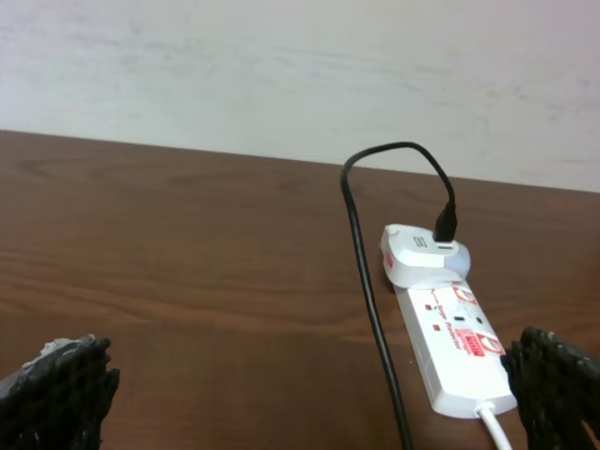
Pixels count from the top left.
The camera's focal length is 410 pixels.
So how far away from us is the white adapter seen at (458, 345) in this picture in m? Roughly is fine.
~0.30 m
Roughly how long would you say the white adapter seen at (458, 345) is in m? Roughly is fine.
~0.16 m
